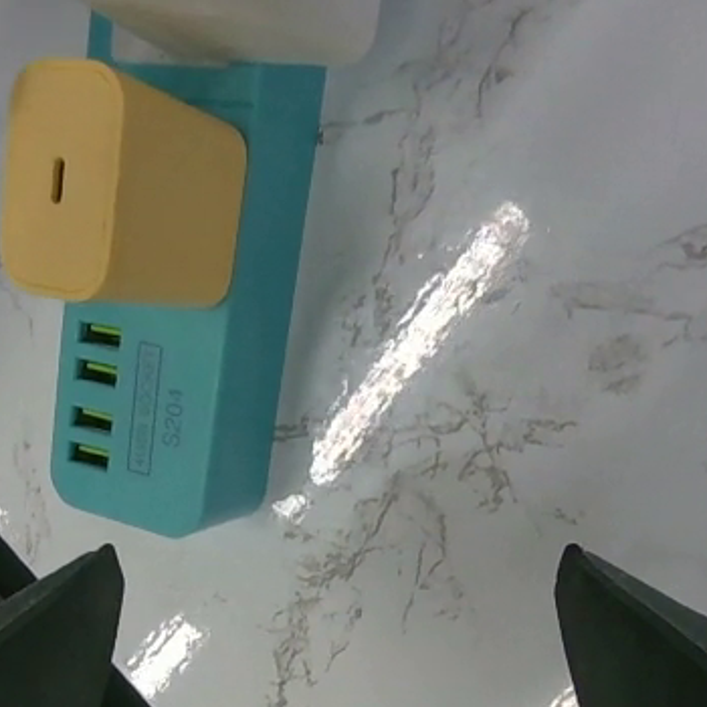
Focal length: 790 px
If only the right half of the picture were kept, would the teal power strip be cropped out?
yes

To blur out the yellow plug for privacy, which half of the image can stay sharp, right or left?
right

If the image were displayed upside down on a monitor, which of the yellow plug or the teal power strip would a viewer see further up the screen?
the teal power strip

